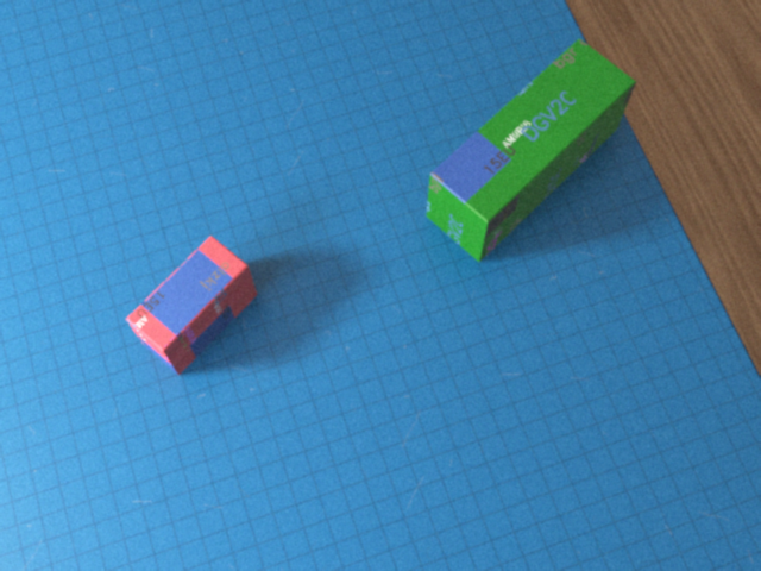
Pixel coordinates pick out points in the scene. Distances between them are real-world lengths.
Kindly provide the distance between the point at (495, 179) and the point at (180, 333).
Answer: 0.18m.
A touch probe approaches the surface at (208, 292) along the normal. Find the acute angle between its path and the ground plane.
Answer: 89 deg.
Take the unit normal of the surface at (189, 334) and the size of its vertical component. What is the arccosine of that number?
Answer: 89 deg.
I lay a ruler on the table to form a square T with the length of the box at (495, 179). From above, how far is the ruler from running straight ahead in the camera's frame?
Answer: 45 deg.
